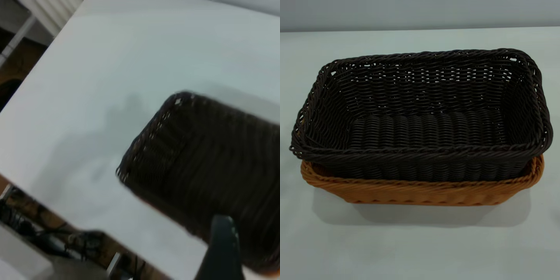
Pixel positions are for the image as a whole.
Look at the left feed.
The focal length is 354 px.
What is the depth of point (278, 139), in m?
0.540
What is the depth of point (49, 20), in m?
1.115
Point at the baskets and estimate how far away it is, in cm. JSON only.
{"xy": [230, 174], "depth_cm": 64.0}
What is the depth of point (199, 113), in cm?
64.5
